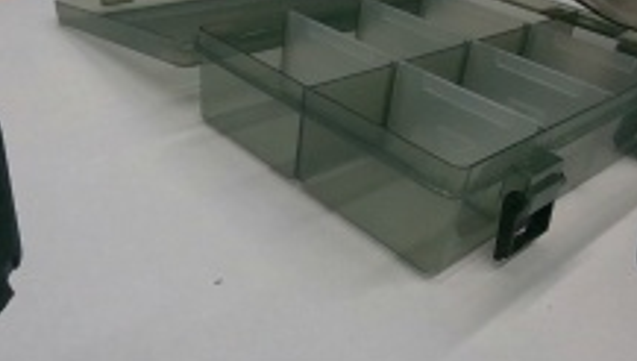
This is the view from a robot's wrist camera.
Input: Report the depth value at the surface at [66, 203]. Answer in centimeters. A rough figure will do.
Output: 21
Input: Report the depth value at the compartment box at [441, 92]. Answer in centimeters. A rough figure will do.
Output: 23
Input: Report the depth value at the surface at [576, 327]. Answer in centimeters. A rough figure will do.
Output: 19
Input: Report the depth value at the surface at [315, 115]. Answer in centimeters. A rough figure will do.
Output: 21
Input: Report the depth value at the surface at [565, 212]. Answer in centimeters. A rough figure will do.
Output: 25
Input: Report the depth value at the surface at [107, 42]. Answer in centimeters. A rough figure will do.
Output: 34
